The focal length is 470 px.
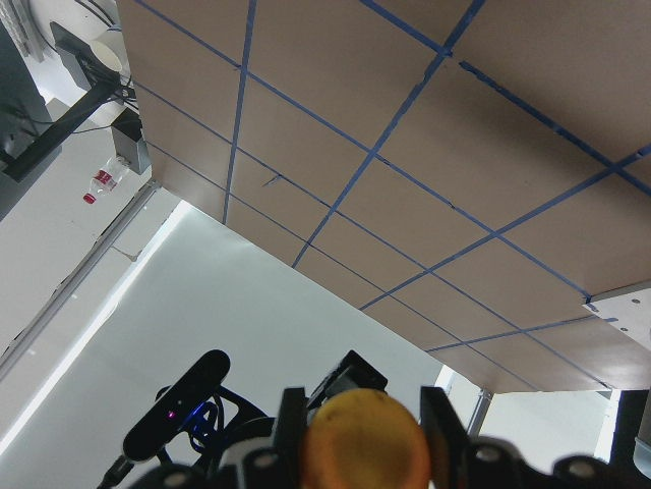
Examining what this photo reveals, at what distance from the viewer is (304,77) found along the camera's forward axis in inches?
27.00

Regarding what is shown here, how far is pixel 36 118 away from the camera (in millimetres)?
1090

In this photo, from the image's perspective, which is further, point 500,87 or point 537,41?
point 500,87

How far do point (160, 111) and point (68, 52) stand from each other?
0.322 metres

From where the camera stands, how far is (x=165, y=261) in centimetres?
240.3

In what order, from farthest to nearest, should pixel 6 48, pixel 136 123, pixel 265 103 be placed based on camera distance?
pixel 136 123, pixel 6 48, pixel 265 103

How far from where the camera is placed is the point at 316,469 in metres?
0.131

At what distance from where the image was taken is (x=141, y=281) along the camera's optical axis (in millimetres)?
2358

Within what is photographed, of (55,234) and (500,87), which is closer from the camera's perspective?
(500,87)

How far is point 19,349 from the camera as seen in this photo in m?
1.143

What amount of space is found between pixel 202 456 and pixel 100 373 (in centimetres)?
219.5

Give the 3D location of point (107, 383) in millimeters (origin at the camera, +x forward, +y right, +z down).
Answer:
(2217, -1034, 652)

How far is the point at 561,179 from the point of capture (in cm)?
60.6

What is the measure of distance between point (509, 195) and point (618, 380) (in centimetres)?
58.7

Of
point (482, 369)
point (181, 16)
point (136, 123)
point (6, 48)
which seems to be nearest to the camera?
point (181, 16)

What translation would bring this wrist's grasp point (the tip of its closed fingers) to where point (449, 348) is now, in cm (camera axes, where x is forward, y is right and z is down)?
(117.3, 33.0, 23.6)

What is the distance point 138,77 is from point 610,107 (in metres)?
0.812

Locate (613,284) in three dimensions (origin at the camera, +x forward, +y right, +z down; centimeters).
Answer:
(73.3, 44.4, 6.2)

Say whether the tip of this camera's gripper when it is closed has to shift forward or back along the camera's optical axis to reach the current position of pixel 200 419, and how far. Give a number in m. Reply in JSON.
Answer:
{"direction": "forward", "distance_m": 0.159}

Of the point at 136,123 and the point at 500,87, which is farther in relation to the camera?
the point at 136,123

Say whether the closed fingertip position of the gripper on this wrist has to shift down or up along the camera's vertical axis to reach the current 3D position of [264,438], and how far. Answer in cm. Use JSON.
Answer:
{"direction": "down", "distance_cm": 5.5}

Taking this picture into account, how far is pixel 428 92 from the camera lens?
59.4 centimetres

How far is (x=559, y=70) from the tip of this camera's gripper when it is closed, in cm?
46.0

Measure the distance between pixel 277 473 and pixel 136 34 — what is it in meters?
0.863

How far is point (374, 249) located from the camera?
1038mm

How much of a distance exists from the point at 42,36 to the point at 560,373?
58.04 inches

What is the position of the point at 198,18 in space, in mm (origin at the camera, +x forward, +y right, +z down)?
(690, -188, -329)
